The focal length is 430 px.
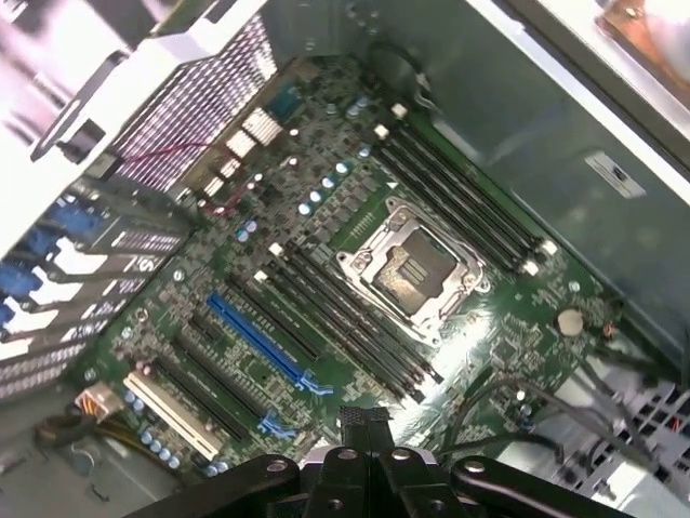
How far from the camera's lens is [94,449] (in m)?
0.279

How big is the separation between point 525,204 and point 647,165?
141mm

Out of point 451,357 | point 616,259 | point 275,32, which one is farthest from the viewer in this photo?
point 451,357

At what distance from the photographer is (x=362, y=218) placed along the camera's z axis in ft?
1.061

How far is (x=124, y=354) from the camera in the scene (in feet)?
1.048

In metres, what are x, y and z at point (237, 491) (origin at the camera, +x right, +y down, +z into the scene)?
(-0.023, 0.050, 0.089)

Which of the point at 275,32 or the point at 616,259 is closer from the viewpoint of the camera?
the point at 275,32

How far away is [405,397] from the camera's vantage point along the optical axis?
31.9 centimetres

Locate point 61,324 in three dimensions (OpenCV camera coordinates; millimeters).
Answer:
(-169, 39, 251)

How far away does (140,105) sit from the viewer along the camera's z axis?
17.2cm

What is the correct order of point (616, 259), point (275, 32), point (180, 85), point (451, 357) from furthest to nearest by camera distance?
point (451, 357) → point (616, 259) → point (275, 32) → point (180, 85)

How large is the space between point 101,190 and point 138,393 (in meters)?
0.161

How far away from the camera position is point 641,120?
175 millimetres

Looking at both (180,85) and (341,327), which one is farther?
(341,327)

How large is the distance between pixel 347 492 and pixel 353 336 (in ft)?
0.760

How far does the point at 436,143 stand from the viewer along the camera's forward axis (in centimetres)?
32.8

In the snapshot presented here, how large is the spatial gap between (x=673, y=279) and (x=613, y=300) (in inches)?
2.97

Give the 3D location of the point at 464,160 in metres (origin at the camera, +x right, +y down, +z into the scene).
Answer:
(0.092, -0.075, 0.327)

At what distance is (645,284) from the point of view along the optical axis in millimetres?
282

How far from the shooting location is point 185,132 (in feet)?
0.810

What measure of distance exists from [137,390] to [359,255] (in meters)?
0.189

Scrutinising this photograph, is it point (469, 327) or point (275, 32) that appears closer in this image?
point (275, 32)
